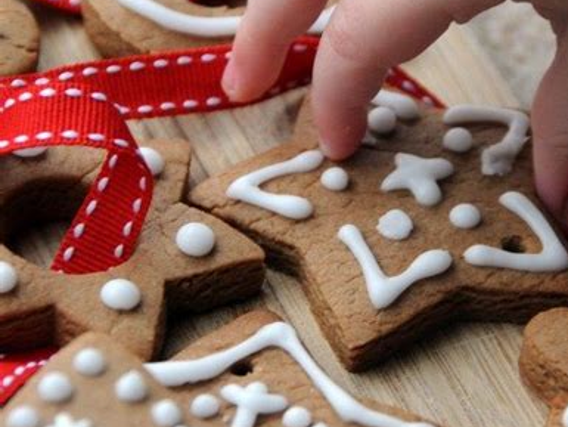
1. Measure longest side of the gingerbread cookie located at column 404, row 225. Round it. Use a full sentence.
The overall length of the gingerbread cookie located at column 404, row 225 works out to 7 centimeters.
